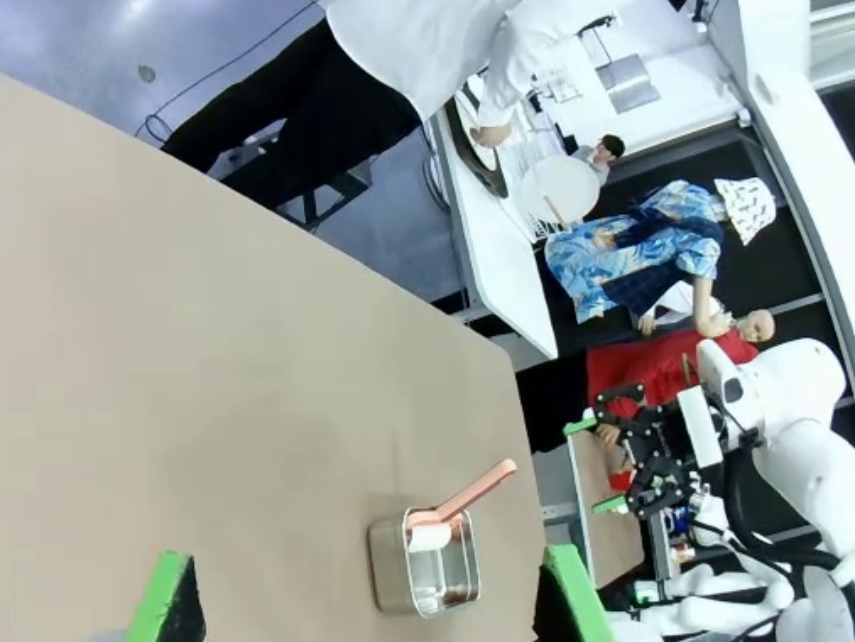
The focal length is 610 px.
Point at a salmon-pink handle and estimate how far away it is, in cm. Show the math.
Location: (506, 468)
Opposite edges: (437, 517), (514, 462)
Size in the image = sqrt((514 - 437)^2 + (517 - 462)^2) = 95 px
Actual size: about 11.0 cm
Depth = focal length * actual size / size in the image = 610 * 11.0 / 95 = 70.6 cm
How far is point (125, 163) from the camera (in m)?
0.510
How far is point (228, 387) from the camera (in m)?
0.560
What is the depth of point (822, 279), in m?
3.726
